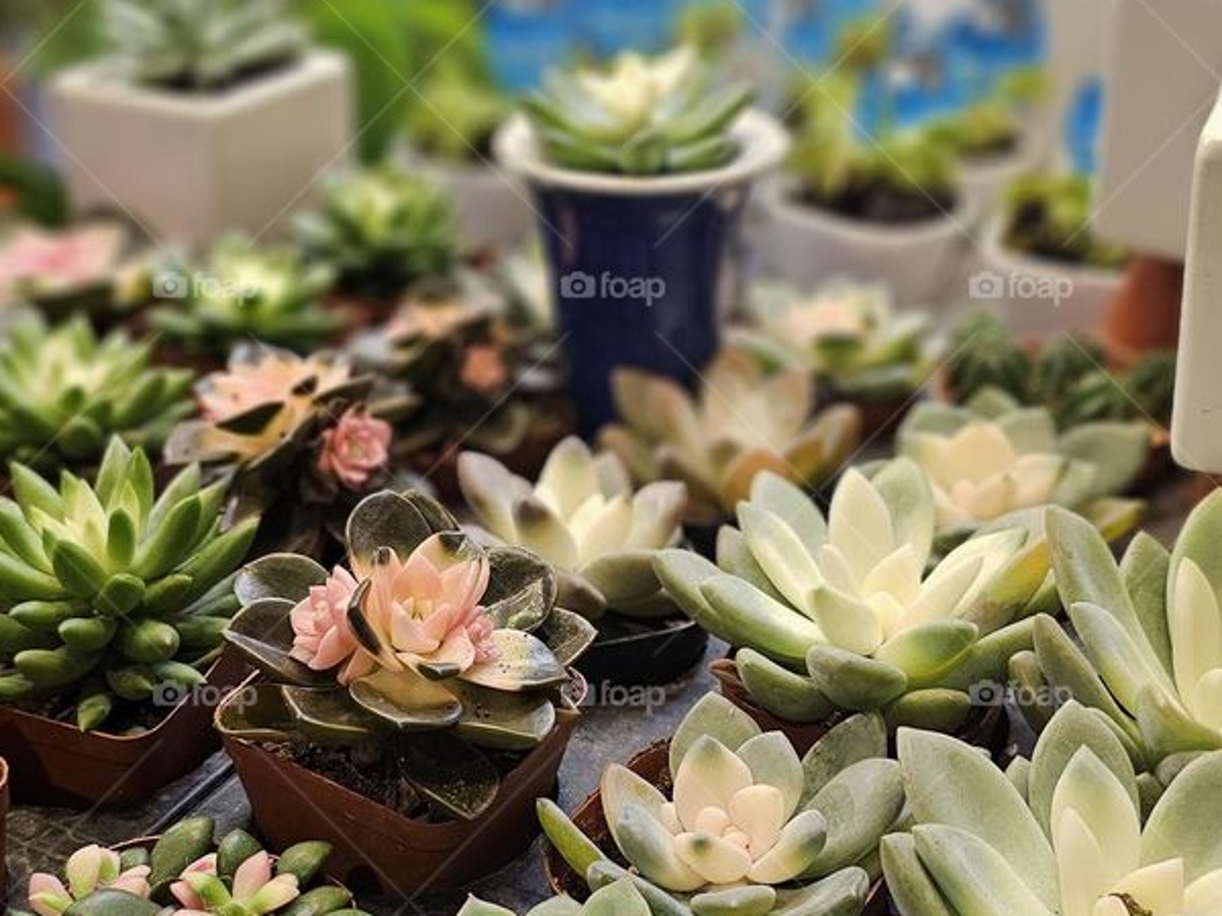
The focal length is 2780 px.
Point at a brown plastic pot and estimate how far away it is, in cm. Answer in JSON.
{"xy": [386, 829], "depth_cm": 63.9}
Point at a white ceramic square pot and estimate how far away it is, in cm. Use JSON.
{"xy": [1188, 86], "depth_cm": 81.0}
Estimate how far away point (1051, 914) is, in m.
0.592
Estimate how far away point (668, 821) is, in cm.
62.4
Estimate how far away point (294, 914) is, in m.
0.619
